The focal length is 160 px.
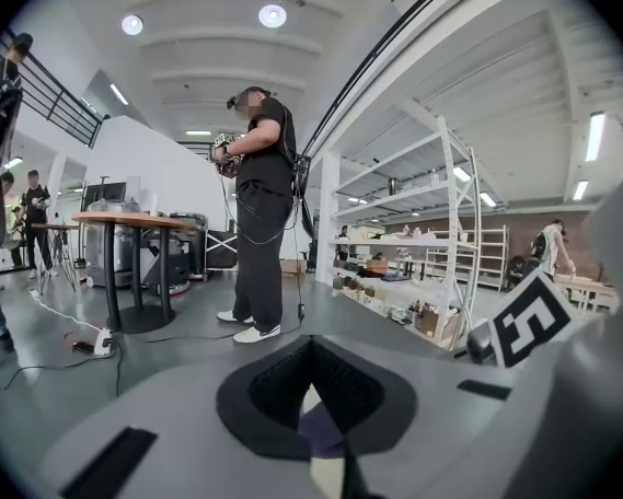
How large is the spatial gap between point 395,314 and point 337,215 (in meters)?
1.616

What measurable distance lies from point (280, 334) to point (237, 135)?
26.879ft

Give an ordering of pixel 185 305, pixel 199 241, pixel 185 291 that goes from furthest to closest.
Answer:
pixel 199 241 → pixel 185 291 → pixel 185 305

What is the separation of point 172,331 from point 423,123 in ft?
11.310

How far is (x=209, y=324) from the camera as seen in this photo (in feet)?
3.466

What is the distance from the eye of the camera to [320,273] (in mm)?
2826

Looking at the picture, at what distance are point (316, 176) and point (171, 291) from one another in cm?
381.9

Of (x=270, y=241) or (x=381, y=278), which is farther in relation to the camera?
(x=381, y=278)

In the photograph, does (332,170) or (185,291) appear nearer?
(185,291)

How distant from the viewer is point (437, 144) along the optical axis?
1.067m

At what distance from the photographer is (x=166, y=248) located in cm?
99.4

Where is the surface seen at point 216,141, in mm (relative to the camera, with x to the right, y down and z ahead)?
(-559, -643, 795)

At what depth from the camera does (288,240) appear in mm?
5978

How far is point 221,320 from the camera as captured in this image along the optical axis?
1.166 meters

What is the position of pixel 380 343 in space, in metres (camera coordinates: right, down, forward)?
(0.475, 0.640, 0.993)

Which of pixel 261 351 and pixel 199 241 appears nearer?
pixel 261 351

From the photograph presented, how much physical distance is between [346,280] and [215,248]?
7.064 feet

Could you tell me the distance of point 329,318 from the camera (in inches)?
54.14

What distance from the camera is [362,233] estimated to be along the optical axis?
2.051 m

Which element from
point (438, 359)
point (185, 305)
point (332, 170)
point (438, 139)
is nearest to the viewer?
point (438, 359)

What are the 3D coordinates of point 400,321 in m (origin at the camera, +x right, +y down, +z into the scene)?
(0.894, 0.718, 1.468)

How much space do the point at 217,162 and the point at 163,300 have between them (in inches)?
42.38

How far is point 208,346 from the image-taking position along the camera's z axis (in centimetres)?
80.2
